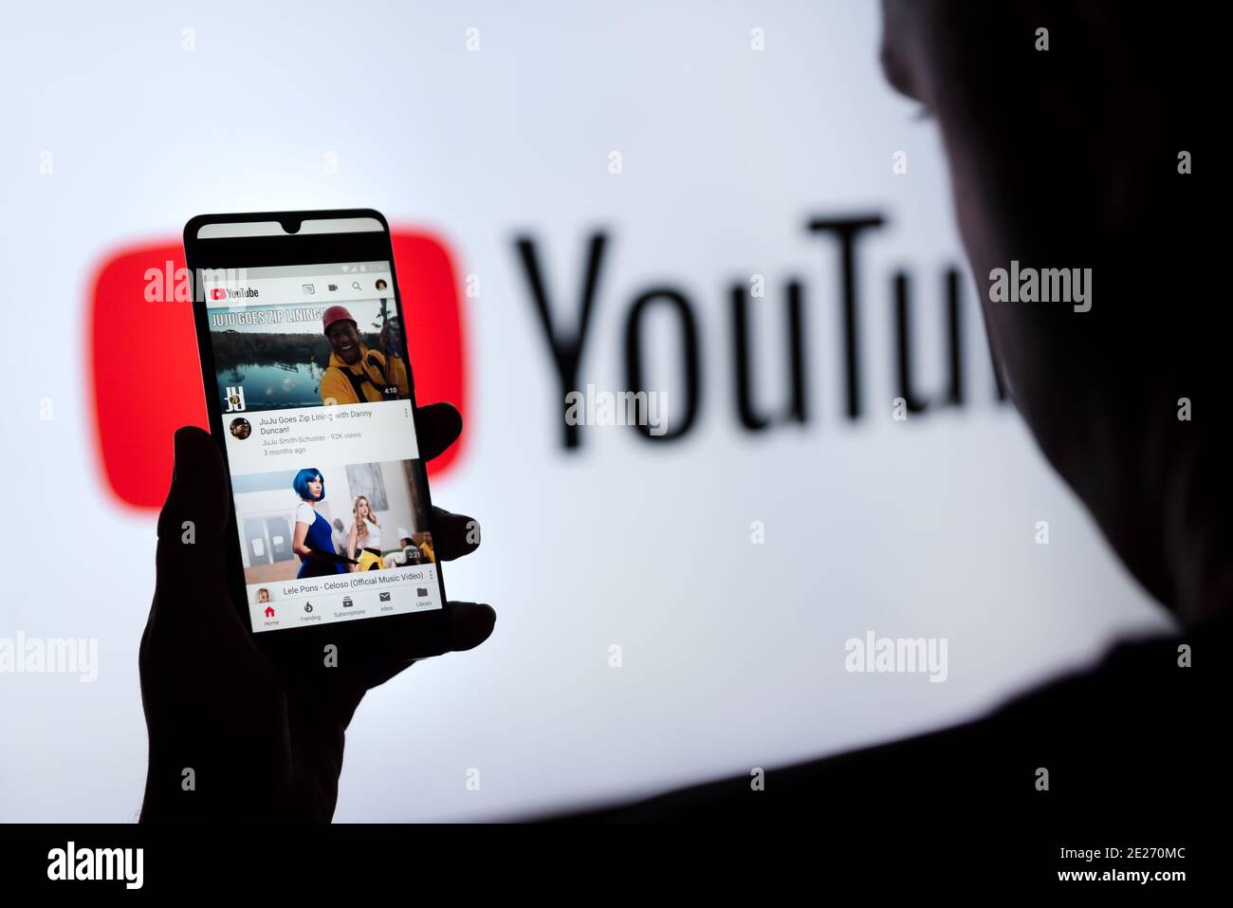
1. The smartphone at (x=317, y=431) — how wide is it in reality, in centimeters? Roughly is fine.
7 cm
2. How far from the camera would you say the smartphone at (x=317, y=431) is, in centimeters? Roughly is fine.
50 cm
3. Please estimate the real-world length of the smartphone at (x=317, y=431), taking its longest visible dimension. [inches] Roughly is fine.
6 in
